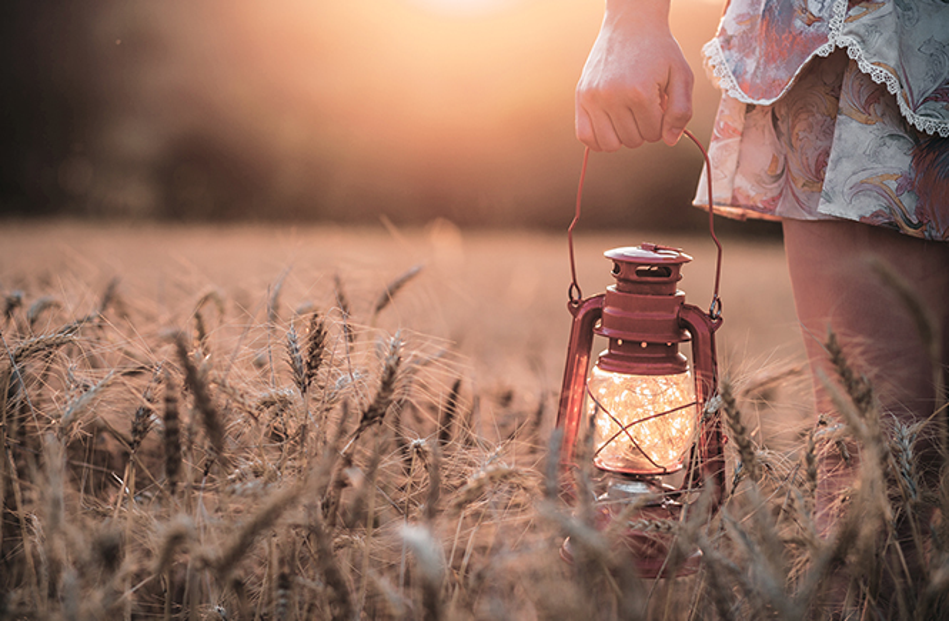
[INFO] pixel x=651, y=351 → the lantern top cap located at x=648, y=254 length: 0.071 metres.
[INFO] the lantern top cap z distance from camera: 0.720 metres.
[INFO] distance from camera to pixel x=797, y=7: 0.725 metres.
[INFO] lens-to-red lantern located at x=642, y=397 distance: 0.777 metres.
